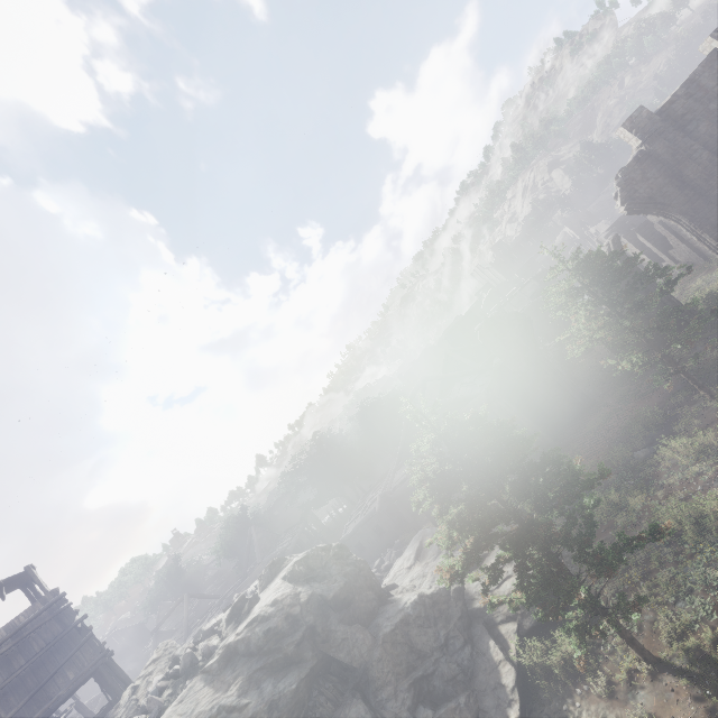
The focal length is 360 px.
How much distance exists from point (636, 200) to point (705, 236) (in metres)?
4.14

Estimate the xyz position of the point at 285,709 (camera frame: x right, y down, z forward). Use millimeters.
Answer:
(-2036, 9712, 9945)

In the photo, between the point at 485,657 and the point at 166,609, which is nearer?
the point at 485,657

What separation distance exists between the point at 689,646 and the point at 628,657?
1.42 metres

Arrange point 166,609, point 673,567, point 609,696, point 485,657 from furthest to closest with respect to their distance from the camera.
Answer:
point 166,609 → point 485,657 → point 673,567 → point 609,696

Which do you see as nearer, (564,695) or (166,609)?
(564,695)

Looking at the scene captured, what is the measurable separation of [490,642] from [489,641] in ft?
0.27

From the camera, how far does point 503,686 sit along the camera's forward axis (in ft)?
32.4

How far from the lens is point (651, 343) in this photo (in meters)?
15.1

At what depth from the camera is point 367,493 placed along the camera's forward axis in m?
40.0

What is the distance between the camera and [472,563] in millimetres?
8883

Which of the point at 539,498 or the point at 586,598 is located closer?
the point at 586,598

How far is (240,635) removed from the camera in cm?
1159

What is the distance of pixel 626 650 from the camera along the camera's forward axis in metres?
9.12

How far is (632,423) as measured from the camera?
17.2 meters

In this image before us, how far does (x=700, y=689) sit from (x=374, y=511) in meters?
24.3

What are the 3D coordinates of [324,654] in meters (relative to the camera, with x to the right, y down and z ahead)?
(-1.09, 9.44, 11.46)

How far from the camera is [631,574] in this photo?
35.4ft

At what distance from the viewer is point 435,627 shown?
12.2 metres

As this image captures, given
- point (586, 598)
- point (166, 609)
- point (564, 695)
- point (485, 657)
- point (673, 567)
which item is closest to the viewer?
point (586, 598)

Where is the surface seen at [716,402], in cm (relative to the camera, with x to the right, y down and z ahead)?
(1353, 164, 1359)

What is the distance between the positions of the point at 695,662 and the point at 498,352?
17.8m

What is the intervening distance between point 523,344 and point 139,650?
81.1 meters
